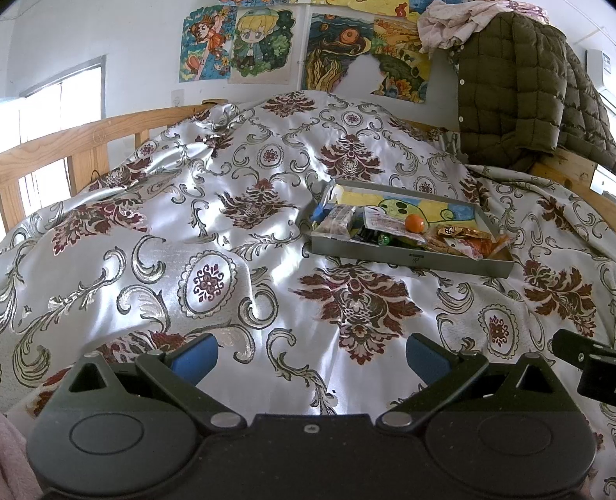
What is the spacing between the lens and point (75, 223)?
0.274m

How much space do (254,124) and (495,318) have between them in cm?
73.5

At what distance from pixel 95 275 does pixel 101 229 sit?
0.072m

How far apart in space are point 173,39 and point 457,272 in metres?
1.431

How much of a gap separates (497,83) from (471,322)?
804mm

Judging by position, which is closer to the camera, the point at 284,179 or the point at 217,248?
the point at 217,248

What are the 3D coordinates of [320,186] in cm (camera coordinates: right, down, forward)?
(2.8, -14.4, 64.8)

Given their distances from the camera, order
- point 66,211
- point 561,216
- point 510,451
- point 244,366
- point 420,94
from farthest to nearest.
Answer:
point 420,94, point 561,216, point 66,211, point 244,366, point 510,451

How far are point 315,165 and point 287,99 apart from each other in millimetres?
339

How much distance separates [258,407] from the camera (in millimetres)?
204

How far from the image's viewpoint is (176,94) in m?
1.105

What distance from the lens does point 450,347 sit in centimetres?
29.7

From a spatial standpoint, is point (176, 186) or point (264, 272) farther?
point (176, 186)

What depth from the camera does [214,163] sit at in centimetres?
66.6

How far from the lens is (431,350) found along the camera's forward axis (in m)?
0.109

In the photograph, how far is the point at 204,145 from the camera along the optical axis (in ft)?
2.087

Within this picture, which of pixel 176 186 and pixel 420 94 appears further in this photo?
pixel 420 94

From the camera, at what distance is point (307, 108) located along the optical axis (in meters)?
0.805

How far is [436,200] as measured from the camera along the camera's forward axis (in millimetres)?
632

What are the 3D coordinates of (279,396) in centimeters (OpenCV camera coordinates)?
(-2.4, 11.9, 21.7)

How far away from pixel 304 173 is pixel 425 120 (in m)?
0.790

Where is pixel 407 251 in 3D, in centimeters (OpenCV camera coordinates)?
(15.2, 0.1, 43.1)

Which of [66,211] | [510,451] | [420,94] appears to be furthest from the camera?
[420,94]
